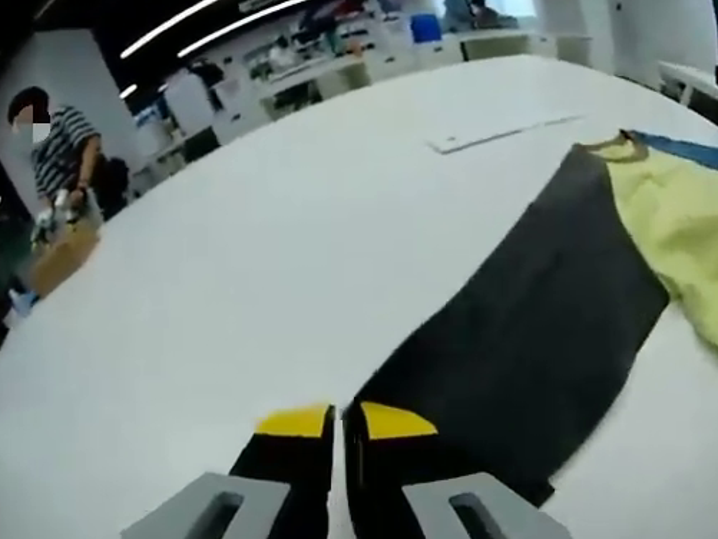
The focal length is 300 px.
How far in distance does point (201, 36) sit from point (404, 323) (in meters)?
5.72

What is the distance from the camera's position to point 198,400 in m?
0.19

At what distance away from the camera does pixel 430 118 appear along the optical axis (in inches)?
18.30

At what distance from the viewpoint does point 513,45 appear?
2.00 m

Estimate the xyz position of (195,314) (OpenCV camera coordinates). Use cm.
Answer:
(-16.3, 4.5, 27.1)

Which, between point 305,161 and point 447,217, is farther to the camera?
point 305,161

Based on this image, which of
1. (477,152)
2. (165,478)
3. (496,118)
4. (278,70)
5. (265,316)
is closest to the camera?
(165,478)

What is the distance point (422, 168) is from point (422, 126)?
15.2 cm

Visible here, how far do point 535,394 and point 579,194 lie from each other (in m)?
0.20

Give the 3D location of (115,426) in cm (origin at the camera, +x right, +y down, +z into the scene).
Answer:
(-22.8, 14.8, 18.8)

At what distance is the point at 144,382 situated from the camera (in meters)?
0.22

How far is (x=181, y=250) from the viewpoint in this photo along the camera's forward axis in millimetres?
397

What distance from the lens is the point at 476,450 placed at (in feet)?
0.39

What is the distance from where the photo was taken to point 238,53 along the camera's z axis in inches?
156.51

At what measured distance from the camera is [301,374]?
0.617ft

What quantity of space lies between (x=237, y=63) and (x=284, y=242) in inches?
217.63

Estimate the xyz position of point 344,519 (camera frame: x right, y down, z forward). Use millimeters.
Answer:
(-5, 124, 113)

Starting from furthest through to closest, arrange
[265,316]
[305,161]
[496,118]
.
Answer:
[305,161]
[496,118]
[265,316]

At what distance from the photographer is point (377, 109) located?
1.953 ft

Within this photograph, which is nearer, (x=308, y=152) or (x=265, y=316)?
(x=265, y=316)

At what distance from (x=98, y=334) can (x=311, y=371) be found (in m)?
0.37

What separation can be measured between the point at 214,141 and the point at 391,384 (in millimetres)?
2266

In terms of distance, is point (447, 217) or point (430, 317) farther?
point (447, 217)
